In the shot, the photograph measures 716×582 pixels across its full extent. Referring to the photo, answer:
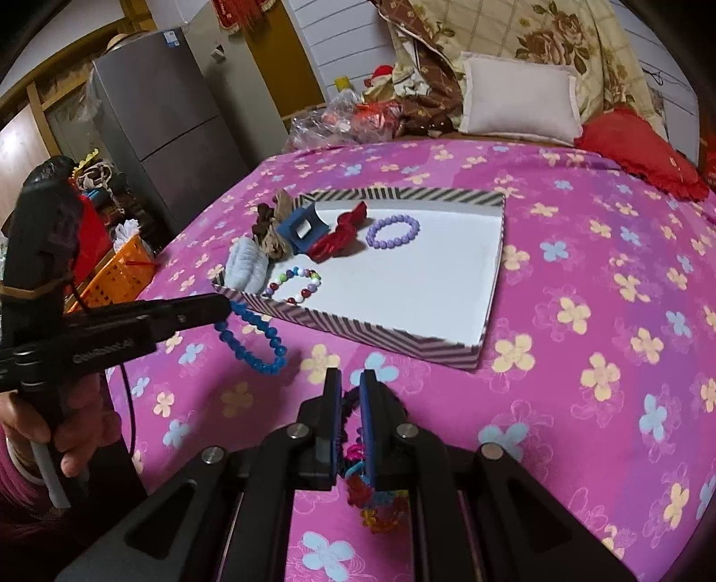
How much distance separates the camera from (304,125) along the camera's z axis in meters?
0.814

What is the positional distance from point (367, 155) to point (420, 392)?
63.1cm

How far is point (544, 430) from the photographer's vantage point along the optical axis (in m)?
0.138

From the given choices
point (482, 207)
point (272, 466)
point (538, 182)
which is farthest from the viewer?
point (538, 182)

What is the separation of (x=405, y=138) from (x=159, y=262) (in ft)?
2.832

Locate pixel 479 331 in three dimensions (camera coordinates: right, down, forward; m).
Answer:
(0.112, 0.021, 0.209)

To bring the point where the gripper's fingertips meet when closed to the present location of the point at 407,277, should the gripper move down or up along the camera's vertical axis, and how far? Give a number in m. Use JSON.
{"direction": "up", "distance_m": 0.067}

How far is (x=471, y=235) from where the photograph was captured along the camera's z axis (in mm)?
292

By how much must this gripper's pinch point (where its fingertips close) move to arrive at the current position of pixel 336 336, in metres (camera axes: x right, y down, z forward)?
(-0.010, -0.008, 0.129)

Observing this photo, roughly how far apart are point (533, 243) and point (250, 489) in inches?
13.15

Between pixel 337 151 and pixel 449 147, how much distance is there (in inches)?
14.70

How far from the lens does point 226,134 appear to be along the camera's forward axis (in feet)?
3.950

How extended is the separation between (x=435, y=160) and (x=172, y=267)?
2.070 feet

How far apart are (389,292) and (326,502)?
20.1 cm

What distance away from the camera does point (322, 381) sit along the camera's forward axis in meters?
0.231

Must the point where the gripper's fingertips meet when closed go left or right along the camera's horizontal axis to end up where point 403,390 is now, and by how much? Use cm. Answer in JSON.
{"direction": "right", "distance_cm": 4.4}

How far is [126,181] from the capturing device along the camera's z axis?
1096mm

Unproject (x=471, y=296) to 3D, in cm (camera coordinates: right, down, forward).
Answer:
(11.8, -1.0, 23.7)

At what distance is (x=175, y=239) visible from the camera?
708 mm

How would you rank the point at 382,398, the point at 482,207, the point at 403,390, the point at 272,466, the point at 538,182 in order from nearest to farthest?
the point at 272,466
the point at 382,398
the point at 403,390
the point at 482,207
the point at 538,182

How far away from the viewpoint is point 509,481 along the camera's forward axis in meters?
0.053

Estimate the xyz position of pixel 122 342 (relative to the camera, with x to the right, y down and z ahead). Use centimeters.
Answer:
(-10.4, 1.7, 9.5)

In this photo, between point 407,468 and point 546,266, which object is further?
point 546,266

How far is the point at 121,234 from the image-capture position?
49.8 cm

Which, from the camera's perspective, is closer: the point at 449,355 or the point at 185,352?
the point at 449,355

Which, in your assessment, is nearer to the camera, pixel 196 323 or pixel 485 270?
pixel 196 323

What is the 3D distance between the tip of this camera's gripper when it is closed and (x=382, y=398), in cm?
3.4
